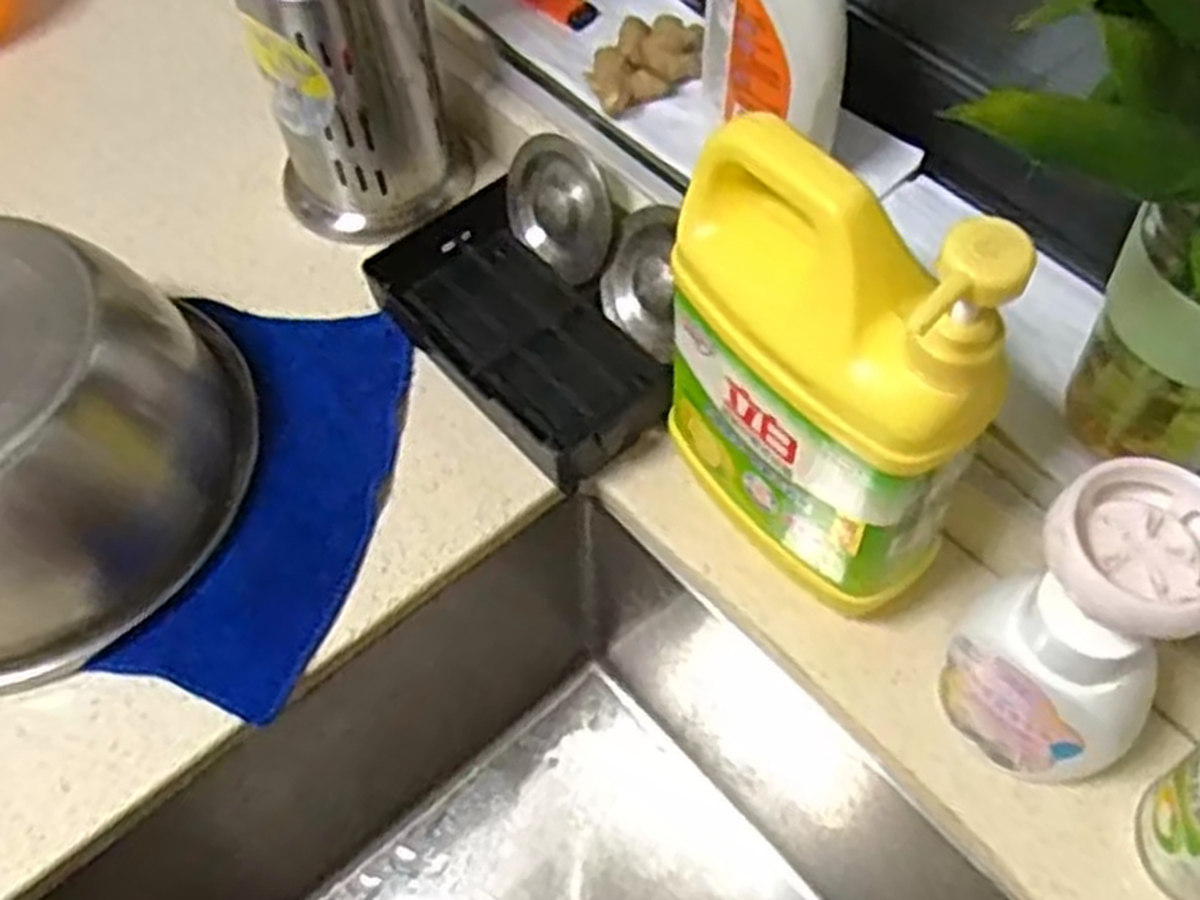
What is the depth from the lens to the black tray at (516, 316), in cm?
64.0
